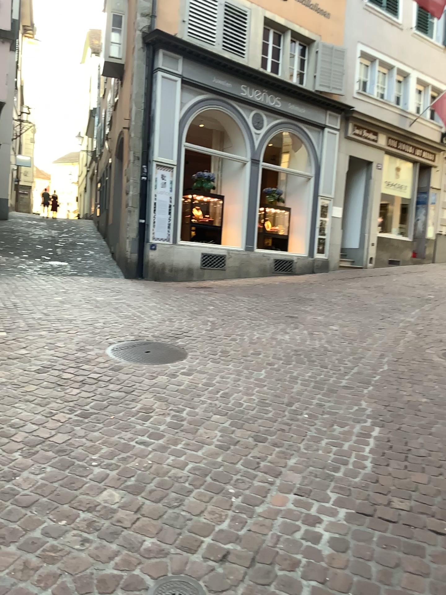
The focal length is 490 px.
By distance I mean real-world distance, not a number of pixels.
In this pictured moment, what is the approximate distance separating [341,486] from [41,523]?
4.56 feet

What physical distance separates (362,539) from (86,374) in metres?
2.31

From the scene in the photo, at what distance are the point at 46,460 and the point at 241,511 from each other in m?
1.00

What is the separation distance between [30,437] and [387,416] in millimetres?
2255

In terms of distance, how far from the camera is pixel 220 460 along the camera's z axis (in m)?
2.63

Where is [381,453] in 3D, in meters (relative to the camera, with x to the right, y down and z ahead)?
(0.90, 0.92, 2.80)

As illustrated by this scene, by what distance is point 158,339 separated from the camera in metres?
4.77

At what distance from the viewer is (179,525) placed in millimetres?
2064

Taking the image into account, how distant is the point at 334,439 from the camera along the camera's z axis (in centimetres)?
298

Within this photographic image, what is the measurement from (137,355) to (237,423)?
1.40 metres

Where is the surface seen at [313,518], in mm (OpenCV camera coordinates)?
(401, 995, 2168)

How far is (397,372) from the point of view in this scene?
4332mm

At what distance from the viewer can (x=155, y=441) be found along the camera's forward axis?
2748mm

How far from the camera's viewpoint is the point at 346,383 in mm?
3998

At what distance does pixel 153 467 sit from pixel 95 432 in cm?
48

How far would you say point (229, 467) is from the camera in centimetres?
256

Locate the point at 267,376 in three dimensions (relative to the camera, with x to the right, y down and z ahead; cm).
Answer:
(37, 70, 404)

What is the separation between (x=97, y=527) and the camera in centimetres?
199
